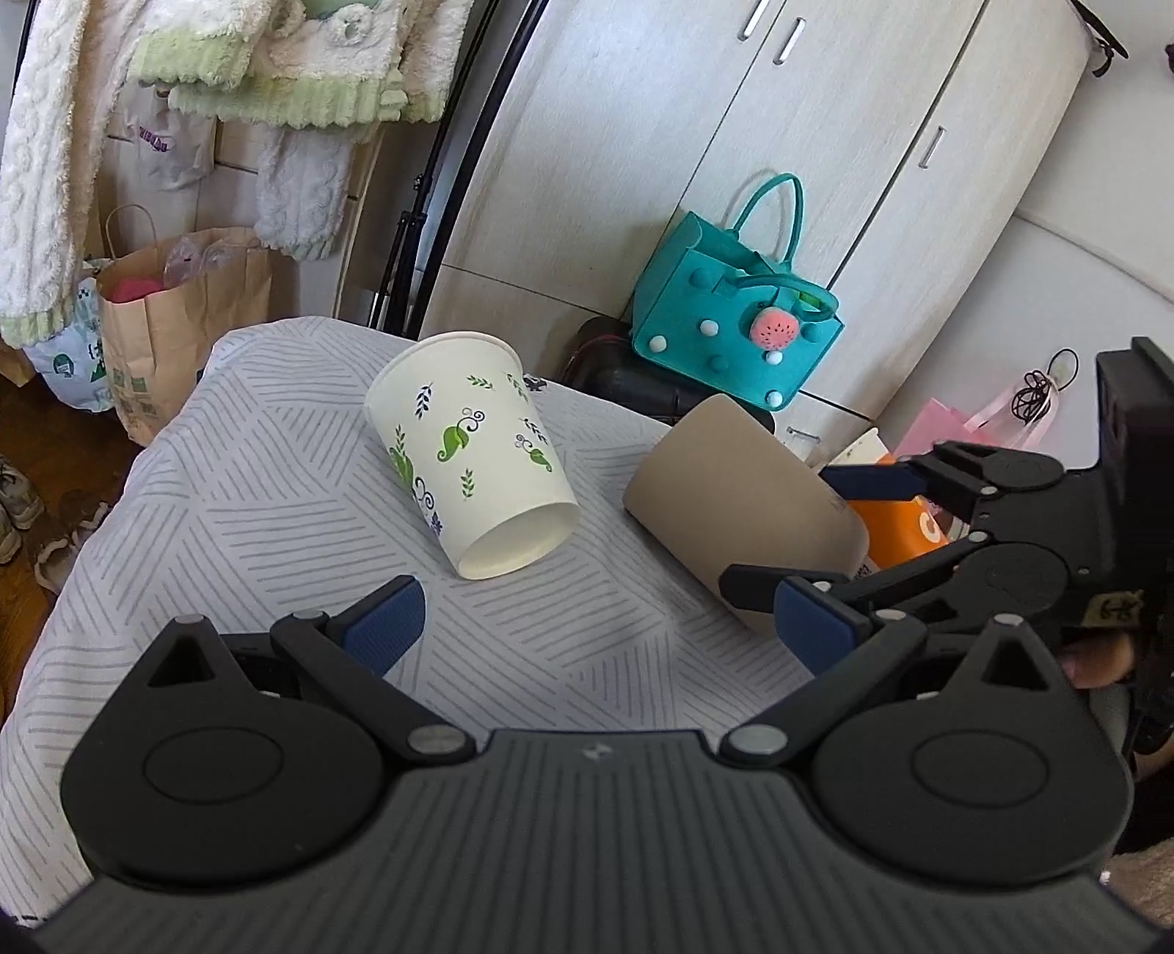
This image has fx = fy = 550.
**Question:** Please, the length of the white paper cup @ column 469, row 452? No need to be exact. Say it as you would aloud.
**Answer:** One hundred one millimetres.

**Question:** width of the white paper cup @ column 469, row 452? No need to be exact. Say it as you would aloud.
**Answer:** Fifty-seven millimetres.

**Question:** Tell me the distance between the white paper cup @ column 469, row 452 and the tan cup @ column 742, row 505. No need to be exact. Say it as you would aloud.
**Answer:** One hundred eighteen millimetres.

**Question:** If you measured from the camera, would the table @ column 257, row 514 or the tan cup @ column 742, row 505 be closer?
**Answer:** The table.

**Question:** How far from the camera would you say the white paper cup @ column 469, row 452 is? No need to be exact. Say it as you would aloud.
**Answer:** One hundred ninety-one millimetres.

